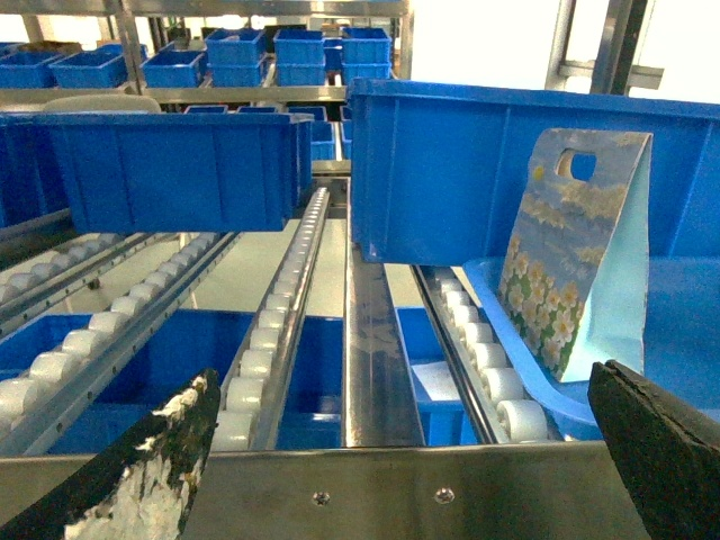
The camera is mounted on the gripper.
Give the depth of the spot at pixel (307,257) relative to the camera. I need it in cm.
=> 55.5 cm.
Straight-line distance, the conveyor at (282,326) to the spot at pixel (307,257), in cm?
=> 18.0 cm.
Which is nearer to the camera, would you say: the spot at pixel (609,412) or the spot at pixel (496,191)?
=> The spot at pixel (609,412).
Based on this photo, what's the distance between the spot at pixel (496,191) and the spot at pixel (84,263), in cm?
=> 63.2 cm.
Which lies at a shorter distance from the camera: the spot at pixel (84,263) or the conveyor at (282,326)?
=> The conveyor at (282,326).
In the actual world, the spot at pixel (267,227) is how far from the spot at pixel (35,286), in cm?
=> 30.9 cm.
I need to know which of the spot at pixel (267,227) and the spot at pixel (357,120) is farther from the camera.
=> The spot at pixel (267,227).
